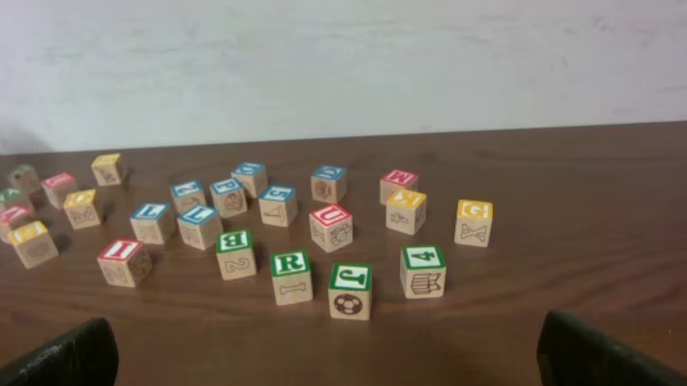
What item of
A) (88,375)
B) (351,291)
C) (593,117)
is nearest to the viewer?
(88,375)

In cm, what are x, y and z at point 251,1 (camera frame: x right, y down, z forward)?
(-11.8, -24.4, 53.0)

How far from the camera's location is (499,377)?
273mm

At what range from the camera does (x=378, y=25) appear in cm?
54.8

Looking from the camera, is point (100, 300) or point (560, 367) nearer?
point (560, 367)

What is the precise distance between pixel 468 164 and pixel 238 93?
32.9 centimetres

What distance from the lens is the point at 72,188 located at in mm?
480

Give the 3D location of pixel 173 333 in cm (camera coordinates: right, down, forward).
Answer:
(-13.1, 10.8, 31.0)

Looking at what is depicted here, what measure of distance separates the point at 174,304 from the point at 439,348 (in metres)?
0.213

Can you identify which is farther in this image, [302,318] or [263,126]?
[263,126]

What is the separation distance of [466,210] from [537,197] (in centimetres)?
12.2

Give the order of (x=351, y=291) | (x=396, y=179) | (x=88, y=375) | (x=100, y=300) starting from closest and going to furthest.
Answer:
(x=88, y=375), (x=351, y=291), (x=100, y=300), (x=396, y=179)

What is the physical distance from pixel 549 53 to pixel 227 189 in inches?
17.91

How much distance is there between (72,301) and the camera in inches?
13.47

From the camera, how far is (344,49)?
0.562 meters

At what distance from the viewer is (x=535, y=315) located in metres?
0.317

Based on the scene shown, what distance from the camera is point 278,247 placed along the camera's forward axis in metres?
0.399

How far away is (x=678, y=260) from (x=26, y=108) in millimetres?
814

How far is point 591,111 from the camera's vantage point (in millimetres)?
612

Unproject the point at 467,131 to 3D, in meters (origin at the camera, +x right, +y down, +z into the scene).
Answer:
(0.180, -0.089, 0.624)

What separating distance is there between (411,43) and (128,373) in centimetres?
49.1

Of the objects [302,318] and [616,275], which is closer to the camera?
[302,318]

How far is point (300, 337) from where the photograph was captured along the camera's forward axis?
305 mm
